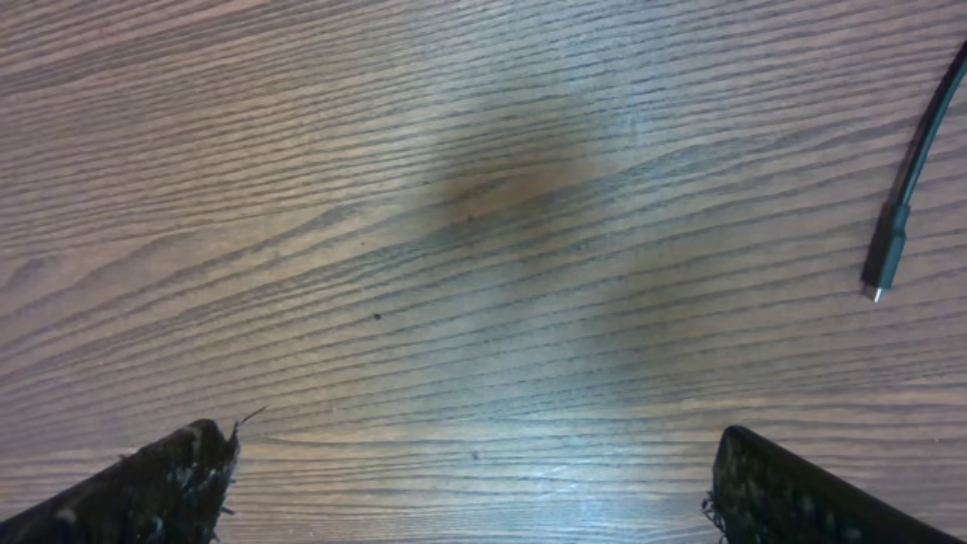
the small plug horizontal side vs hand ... right
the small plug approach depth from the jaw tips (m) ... 0.12
